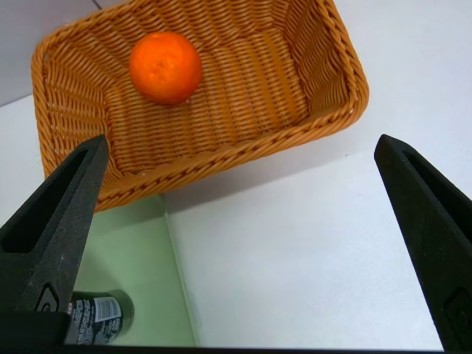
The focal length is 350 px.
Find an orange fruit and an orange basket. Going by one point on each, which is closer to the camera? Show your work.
Orange fruit: at (165, 65), depth ≈ 32.8 cm
Orange basket: at (280, 95), depth ≈ 37.0 cm
Depths: 32.8 < 37.0
Answer: orange fruit
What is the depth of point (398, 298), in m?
0.317
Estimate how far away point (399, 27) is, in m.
0.375
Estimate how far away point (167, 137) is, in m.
0.388
